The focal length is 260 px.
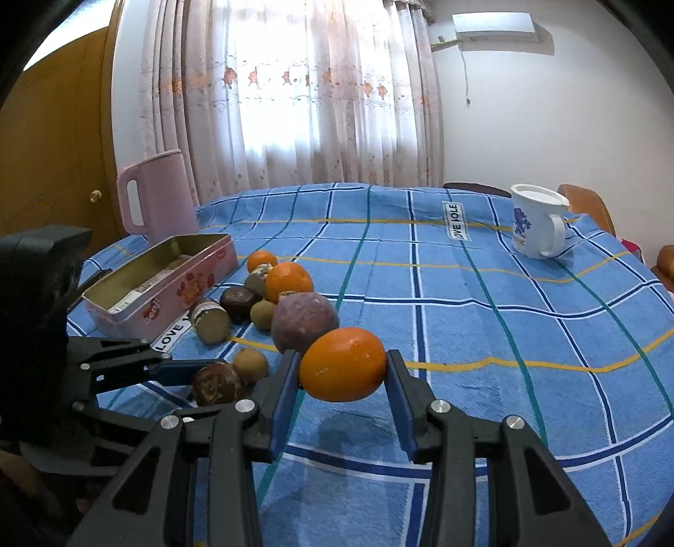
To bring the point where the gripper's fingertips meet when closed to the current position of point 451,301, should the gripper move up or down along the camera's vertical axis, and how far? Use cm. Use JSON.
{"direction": "up", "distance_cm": 2.5}

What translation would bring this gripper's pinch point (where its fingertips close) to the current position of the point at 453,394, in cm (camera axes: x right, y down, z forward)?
(7.0, 3.0, 1.2)

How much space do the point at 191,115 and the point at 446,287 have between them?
49.54 inches

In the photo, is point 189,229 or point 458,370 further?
point 189,229

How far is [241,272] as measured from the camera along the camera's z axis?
1.052 feet

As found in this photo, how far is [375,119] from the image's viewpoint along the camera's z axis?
1.558 metres

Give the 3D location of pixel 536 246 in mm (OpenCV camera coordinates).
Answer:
(290, -63, 296)

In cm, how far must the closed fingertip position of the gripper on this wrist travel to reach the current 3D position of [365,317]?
9.8

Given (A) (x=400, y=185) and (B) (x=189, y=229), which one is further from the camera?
(A) (x=400, y=185)

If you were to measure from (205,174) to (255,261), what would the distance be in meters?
1.024

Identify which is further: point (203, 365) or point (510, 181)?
point (510, 181)

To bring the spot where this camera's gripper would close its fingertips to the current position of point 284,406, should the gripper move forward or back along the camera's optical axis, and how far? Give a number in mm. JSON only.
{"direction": "back", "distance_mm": 45}

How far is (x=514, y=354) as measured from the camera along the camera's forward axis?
15.7 centimetres

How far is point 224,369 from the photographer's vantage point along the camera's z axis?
0.142 meters

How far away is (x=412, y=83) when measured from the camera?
1616 mm

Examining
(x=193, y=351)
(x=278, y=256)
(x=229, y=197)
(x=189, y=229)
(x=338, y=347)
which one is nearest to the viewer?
(x=338, y=347)

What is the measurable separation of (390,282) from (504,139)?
243.4cm

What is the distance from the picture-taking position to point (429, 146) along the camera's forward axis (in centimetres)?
203.0

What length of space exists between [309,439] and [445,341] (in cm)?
12.1

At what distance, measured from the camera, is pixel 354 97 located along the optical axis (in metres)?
1.343

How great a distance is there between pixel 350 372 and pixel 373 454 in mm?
58

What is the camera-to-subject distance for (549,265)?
0.279m

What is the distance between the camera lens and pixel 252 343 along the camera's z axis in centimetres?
20.6

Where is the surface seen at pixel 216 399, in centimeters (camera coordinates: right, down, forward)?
(-7.3, 6.6, 13.1)

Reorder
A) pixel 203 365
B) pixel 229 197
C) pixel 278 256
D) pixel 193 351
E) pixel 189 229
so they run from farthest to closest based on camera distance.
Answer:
pixel 229 197 > pixel 189 229 > pixel 278 256 > pixel 193 351 > pixel 203 365

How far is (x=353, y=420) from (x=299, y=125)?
151.6 cm

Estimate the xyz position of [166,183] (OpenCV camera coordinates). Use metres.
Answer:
(-0.386, -0.236, 0.446)
